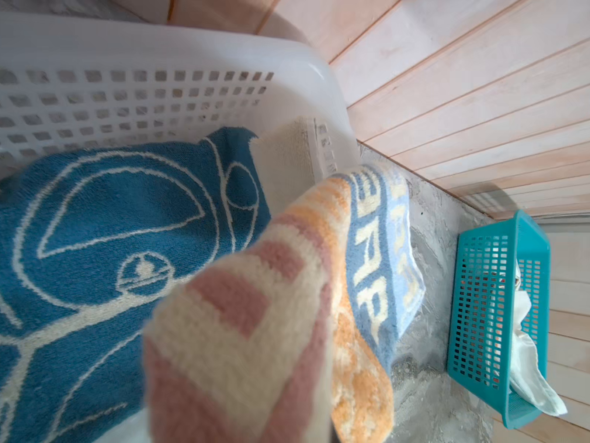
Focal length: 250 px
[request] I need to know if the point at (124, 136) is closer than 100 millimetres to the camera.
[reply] No
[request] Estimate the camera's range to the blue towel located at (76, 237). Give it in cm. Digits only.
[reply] 15.1
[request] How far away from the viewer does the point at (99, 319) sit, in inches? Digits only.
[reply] 6.4
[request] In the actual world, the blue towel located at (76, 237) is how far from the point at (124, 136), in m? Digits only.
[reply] 0.068
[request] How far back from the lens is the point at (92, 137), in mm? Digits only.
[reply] 153
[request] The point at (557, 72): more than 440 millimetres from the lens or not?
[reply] No
